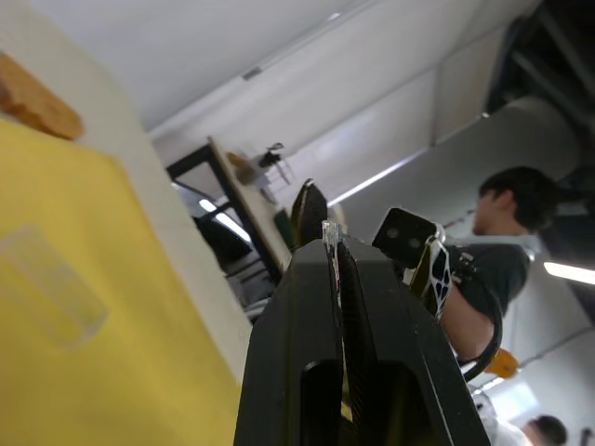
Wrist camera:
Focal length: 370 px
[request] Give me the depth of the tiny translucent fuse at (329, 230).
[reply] 0.102 m.
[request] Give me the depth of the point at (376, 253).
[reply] 0.084 m.
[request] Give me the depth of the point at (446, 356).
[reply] 0.061 m.
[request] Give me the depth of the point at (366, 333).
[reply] 0.062 m.
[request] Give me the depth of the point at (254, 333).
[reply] 0.065 m.
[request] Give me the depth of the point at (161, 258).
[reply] 0.537 m.
